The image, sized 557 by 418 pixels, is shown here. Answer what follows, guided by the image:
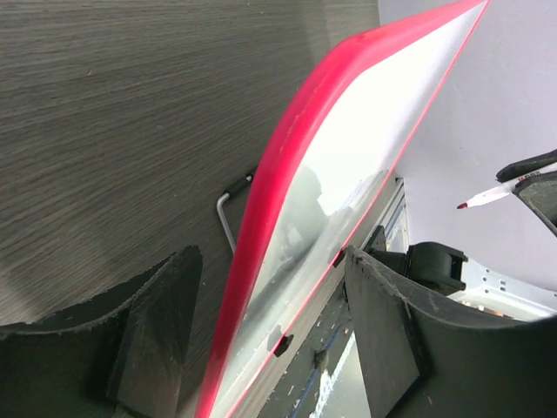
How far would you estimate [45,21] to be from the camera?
7.06 inches

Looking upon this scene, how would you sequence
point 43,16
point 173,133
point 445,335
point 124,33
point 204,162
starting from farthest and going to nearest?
1. point 204,162
2. point 173,133
3. point 124,33
4. point 43,16
5. point 445,335

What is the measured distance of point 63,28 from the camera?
0.611ft

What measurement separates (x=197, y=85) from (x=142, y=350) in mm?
232

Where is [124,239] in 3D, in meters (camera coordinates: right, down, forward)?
(-0.101, 0.018, 0.222)

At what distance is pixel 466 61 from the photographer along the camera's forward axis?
65.8 centimetres

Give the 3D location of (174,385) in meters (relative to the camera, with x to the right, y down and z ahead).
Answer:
(-0.035, 0.059, 0.115)

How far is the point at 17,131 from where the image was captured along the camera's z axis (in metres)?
0.170

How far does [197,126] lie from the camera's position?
273mm

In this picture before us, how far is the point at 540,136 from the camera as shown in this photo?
658 mm

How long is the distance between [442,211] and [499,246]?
15.3cm

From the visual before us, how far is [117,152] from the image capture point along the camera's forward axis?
0.708 feet

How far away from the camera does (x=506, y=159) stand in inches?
27.78

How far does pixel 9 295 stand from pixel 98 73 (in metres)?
0.133

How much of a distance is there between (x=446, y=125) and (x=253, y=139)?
564 mm

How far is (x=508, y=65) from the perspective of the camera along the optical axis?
629 millimetres

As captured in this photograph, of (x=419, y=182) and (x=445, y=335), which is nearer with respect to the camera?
(x=445, y=335)

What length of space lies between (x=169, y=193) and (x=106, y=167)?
0.165 ft

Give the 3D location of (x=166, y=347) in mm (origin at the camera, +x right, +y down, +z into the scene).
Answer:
(-34, 42, 104)

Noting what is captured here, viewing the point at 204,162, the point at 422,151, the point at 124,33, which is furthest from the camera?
the point at 422,151

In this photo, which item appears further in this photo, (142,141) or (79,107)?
(142,141)

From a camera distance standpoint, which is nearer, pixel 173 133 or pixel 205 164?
pixel 173 133

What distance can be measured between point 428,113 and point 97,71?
69.5 centimetres
